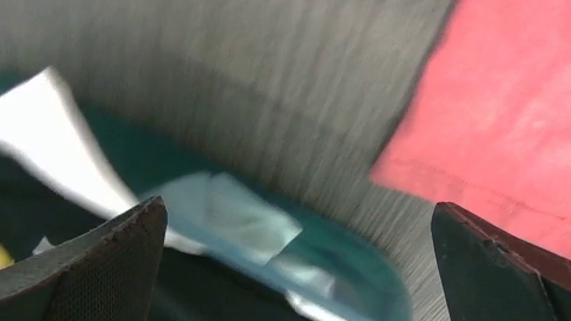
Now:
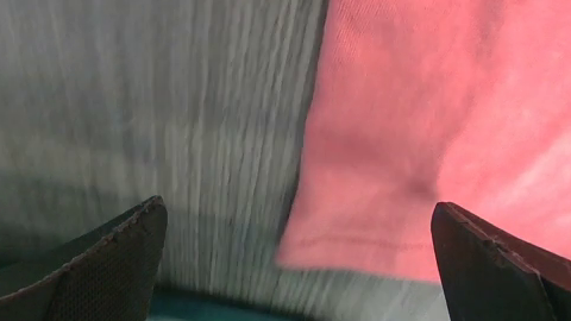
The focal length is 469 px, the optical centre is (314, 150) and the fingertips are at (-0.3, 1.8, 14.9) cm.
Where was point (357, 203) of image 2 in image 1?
[445, 138]
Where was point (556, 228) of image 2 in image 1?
out of view
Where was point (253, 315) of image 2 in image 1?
[333, 225]
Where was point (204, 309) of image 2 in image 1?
[298, 208]
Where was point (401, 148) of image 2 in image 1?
[491, 97]
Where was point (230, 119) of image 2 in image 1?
[374, 48]
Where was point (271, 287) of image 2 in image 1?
[354, 204]
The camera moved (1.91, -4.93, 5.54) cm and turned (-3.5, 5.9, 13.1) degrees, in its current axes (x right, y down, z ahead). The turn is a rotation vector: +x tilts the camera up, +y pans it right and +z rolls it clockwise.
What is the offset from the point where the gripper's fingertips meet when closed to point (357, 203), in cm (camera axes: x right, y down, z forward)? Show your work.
In image 1: (445, 138)
Lens distortion: small
Corrected for the turn = (445, 138) rotated by (3.5, -5.9, -13.1) degrees = (386, 87)
Disparity in y = 87 - 203 = -116 px
Pixels from centre = 87 - 150 = -63 px
Depth = (focal length * move down - pixels from centre * move ahead) / disparity = (469 * (-4.93) - (-63) * 5.54) / (-116) = (-2312.17 - (-349.02)) / (-116) = -1963.15 / (-116) = 16.9 cm
Right of the camera = (x - centre x) * depth / focal length = (357 - 314) * 16.9 / 469 = 1.5 cm
Down from the camera = (y - centre y) * depth / focal length = (203 - 150) * 16.9 / 469 = 1.9 cm
From the fingertips = (right, down, depth) - fingertips = (1.5, 1.9, 16.9) - (-0.3, 1.8, 14.9) = (1.8, 0.1, 2.0) cm
Would closing now pinch that exact spot? maybe
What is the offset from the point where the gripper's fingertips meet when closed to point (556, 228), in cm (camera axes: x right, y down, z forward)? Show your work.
In image 1: out of view, so can't triangulate
Depth by eye: about 17.3 cm
Right of the camera = (x - centre x) * depth / focal length = (556 - 314) * 17.3 / 469 = 8.9 cm
Down from the camera = (y - centre y) * depth / focal length = (228 - 150) * 17.3 / 469 = 2.9 cm
From the fingertips = (right, down, depth) - fingertips = (8.9, 2.9, 17.3) - (-0.3, 1.8, 14.9) = (9.2, 1.1, 2.4) cm
Would closing now pinch that exact spot? no
